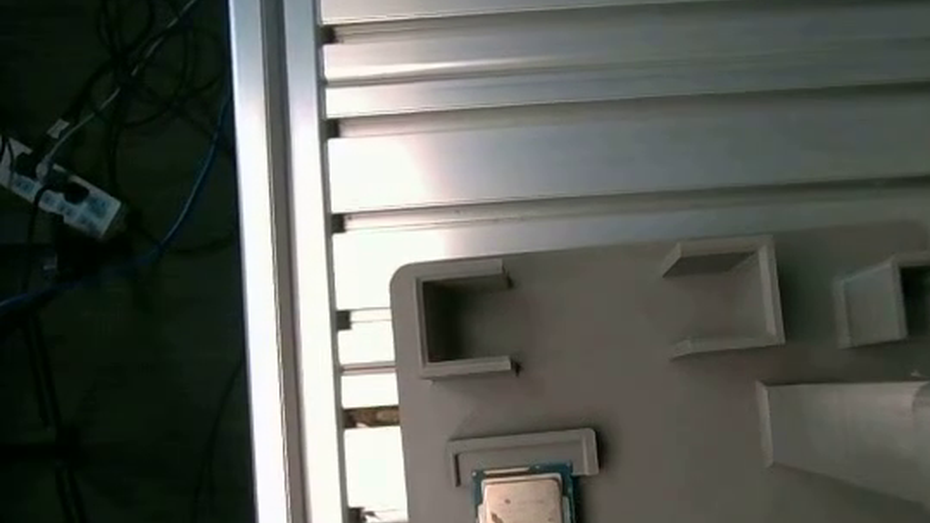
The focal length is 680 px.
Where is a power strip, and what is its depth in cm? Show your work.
Position in the image: (52, 199)
Edges: (43, 210), (67, 170)
Size in pixels = √((67 − 43)² + (210 − 170)²) = 47 px
Physical size ≈ 7.7 cm
Depth = focal length × physical size / size in pixels = 680 × 7.7 / 47 = 111.4 cm
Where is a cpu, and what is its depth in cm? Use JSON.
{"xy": [523, 513], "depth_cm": 25.5}
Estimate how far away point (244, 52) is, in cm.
28.0
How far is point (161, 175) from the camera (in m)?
1.136
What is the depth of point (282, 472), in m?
0.274
